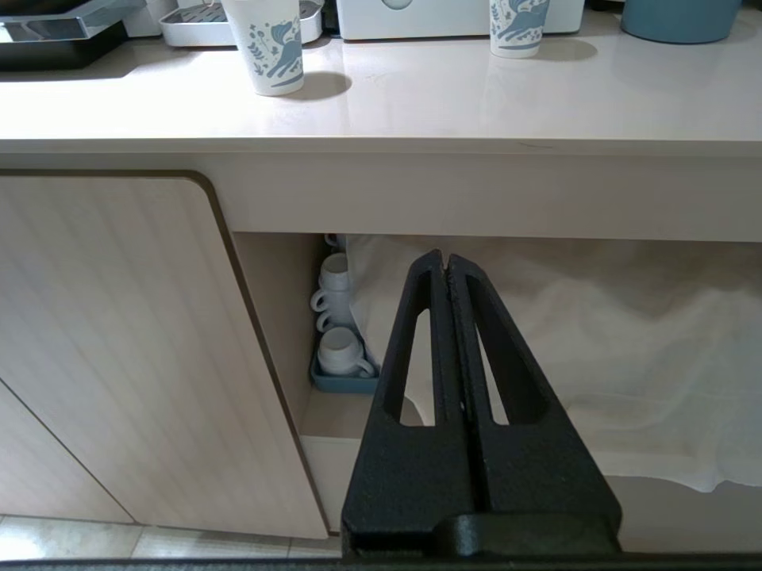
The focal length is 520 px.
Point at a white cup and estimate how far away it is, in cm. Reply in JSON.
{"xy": [517, 38], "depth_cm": 53.9}
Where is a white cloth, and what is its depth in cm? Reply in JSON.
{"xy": [690, 335], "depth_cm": 68.9}
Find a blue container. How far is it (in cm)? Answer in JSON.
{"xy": [698, 26], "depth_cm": 55.8}
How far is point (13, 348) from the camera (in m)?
0.685
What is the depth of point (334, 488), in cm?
89.2
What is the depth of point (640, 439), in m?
0.743
